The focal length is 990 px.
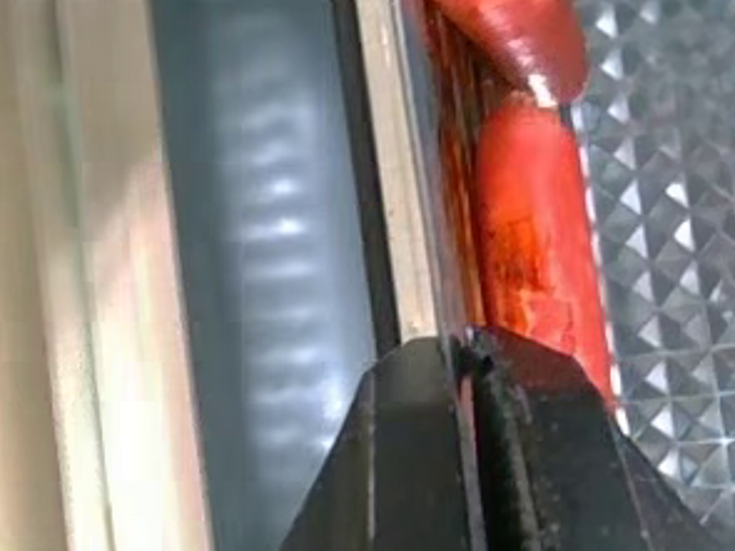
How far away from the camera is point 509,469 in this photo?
72 millimetres

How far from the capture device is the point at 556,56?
0.144m

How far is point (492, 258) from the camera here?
0.134m

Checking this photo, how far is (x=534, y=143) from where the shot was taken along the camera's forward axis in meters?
0.137

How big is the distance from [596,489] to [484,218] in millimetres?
71

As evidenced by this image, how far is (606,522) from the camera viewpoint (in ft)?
0.215

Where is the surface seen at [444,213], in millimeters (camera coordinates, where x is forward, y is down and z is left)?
(114, -7, -9)

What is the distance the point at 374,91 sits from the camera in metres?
0.111

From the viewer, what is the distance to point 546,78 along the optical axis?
14.4 centimetres

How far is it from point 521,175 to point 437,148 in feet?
0.077

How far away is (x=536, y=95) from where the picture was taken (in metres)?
0.145

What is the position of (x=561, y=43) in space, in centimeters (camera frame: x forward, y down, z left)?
(14.5, -3.4, -2.9)

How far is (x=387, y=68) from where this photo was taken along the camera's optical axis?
110 mm

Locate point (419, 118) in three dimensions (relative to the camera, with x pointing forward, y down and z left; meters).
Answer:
(0.113, -0.018, -0.006)
